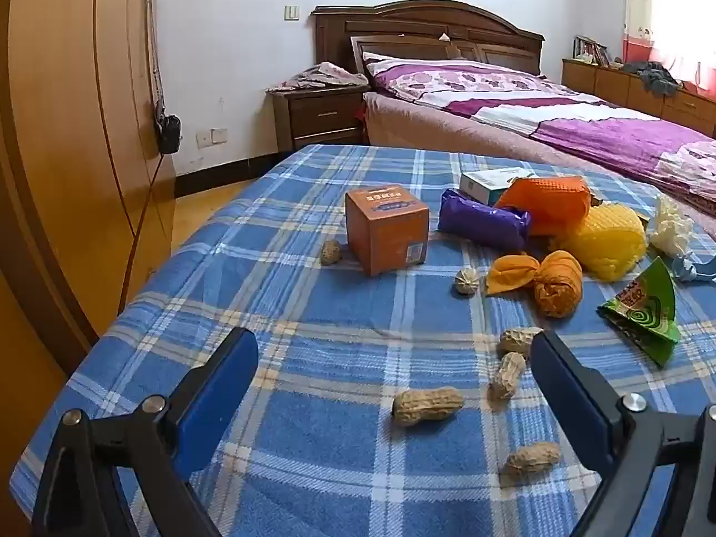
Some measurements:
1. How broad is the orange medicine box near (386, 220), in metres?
That'd be about 0.060 m.
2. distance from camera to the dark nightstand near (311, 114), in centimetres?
About 159.3 cm.
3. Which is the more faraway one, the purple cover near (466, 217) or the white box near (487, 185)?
The white box, by depth.
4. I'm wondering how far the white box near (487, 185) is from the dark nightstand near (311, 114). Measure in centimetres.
It's about 147.2 cm.
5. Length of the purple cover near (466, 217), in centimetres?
It measures roughly 7.1 cm.
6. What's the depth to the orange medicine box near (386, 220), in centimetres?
Its depth is about 21.6 cm.
